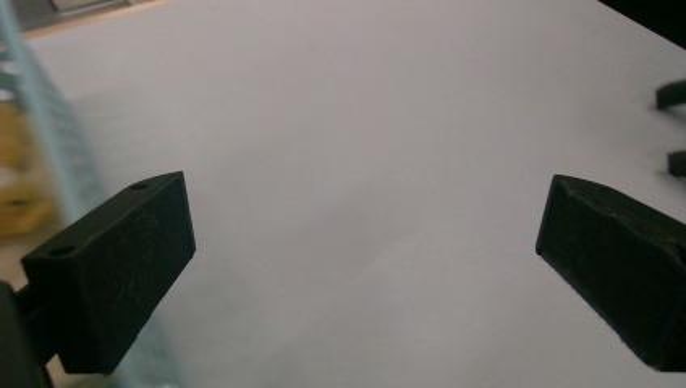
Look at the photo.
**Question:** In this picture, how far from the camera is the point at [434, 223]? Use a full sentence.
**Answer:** The point at [434, 223] has a depth from the camera of 23.6 cm.

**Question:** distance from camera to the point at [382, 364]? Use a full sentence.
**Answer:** Measured from the camera, the point at [382, 364] is 18.7 cm away.

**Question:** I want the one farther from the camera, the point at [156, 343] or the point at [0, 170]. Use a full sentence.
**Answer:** Of the point at [156, 343] and the point at [0, 170], the one farther from the camera is the point at [0, 170].

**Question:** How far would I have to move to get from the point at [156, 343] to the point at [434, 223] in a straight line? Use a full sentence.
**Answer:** The 3D distance between the point at [156, 343] and the point at [434, 223] comes to 17.5 cm.

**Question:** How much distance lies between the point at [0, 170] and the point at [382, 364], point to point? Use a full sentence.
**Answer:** The point at [0, 170] and the point at [382, 364] sit about 25.3 cm from each other.

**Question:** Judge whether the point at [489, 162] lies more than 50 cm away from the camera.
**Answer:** No.

